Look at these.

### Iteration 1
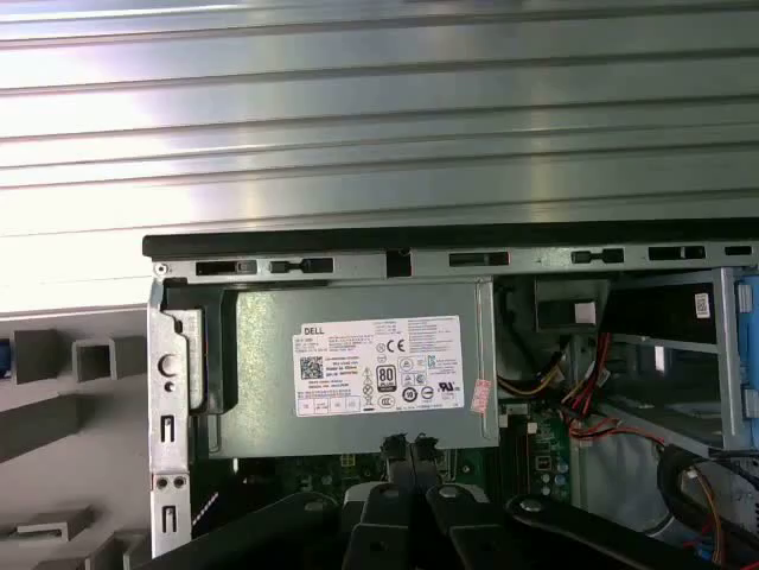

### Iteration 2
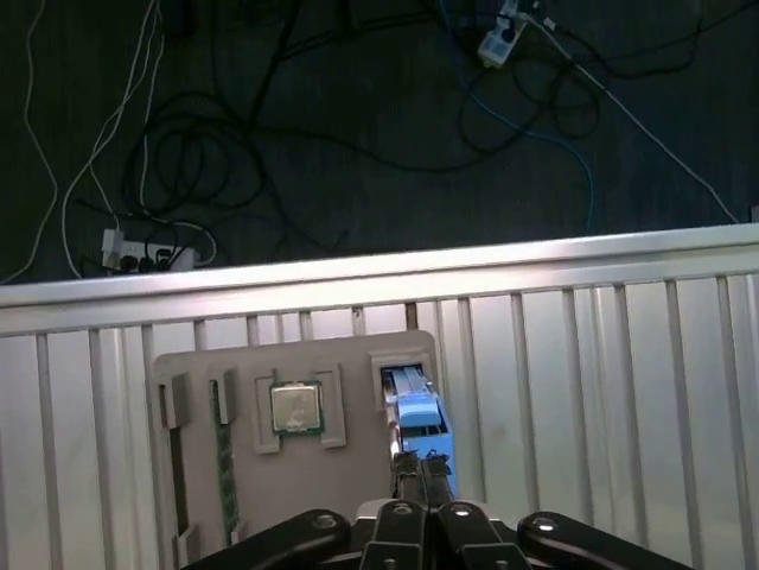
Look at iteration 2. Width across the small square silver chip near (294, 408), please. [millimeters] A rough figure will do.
34 millimeters
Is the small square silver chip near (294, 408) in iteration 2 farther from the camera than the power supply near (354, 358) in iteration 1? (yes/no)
yes
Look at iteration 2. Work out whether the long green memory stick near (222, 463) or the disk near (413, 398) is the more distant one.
the long green memory stick
